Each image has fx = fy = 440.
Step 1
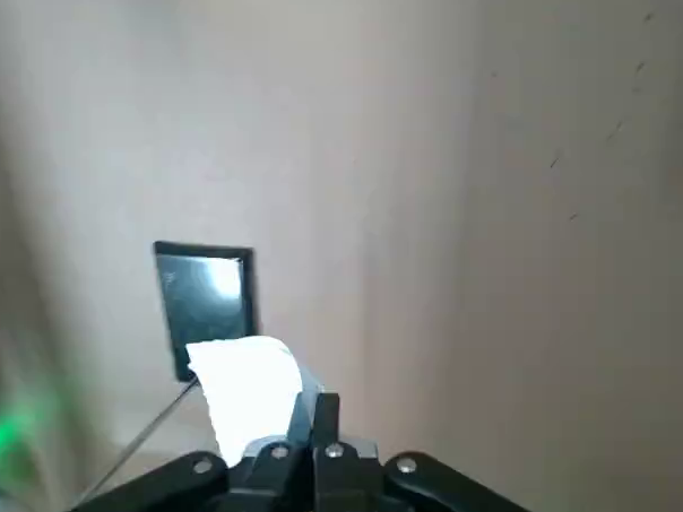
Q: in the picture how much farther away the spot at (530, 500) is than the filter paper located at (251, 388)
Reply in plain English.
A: The camera's distance to the spot at (530, 500) is greater than its distance to the filter paper located at (251, 388) by 378mm.
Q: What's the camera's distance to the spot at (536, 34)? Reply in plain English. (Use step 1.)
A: The camera sees the spot at (536, 34) at a depth of 377mm.
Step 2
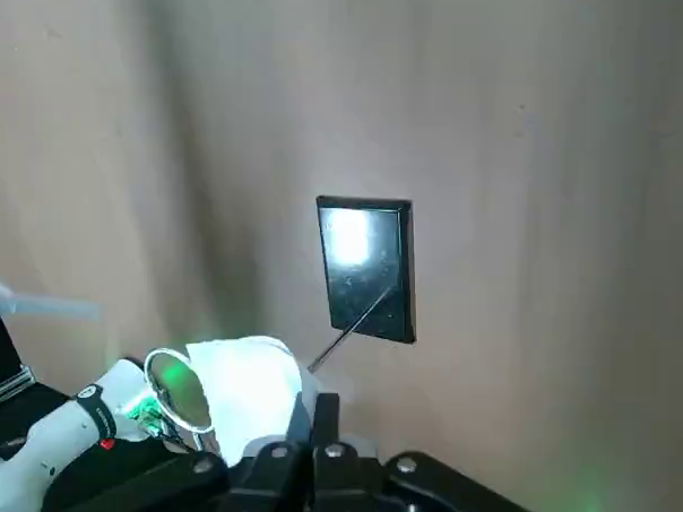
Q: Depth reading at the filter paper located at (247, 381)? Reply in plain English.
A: The filter paper located at (247, 381) appears at a camera distance of 173mm.
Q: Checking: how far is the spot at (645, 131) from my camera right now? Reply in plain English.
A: The depth at the spot at (645, 131) is 402mm.
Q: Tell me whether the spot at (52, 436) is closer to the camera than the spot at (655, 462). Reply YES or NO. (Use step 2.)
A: NO.
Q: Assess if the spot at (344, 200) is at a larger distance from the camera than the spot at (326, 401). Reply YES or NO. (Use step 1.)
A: YES.
